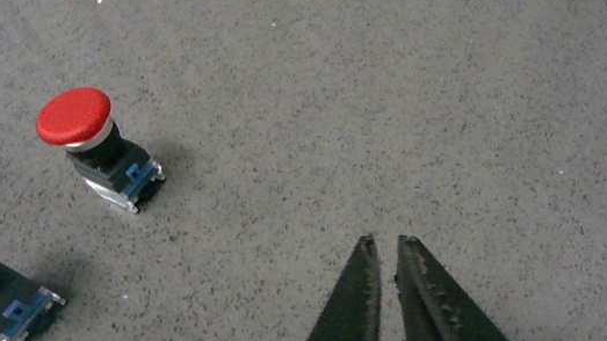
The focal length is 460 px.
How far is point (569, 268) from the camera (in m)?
0.245
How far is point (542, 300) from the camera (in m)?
0.236
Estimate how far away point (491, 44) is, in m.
0.357
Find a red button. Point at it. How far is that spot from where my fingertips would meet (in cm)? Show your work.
Where the fingertips would meet: pixel (369, 249), depth ≈ 10.0 cm
Red button: pixel (76, 114), depth ≈ 24.4 cm
Ahead = object depth − fingertip depth = 24.4 − 10.0 = 14.4 cm
Right of the fingertips ≈ -14.5 cm
Down from the fingertips ≈ -3.9 cm
Straight-line distance = √(ahead² + right² + down²) = √(14.4² + (-14.5)² + (-3.9)²) = 20.8 cm
